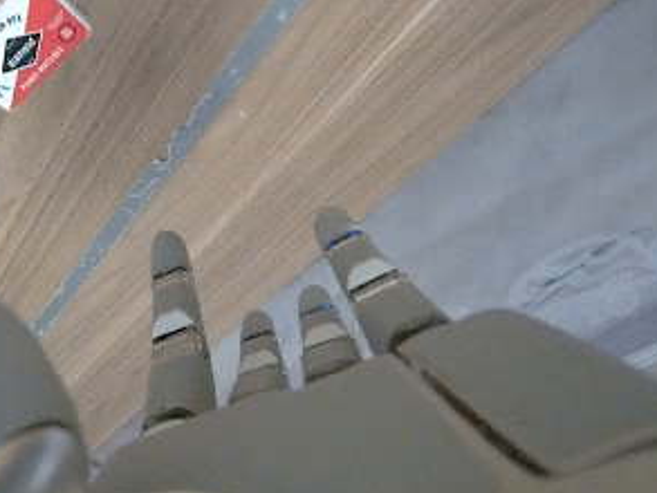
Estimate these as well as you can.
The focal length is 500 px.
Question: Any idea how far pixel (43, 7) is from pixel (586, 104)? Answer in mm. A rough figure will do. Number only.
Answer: 408

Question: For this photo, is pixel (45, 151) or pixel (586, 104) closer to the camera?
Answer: pixel (45, 151)

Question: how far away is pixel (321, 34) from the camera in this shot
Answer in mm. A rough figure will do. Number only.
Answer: 314

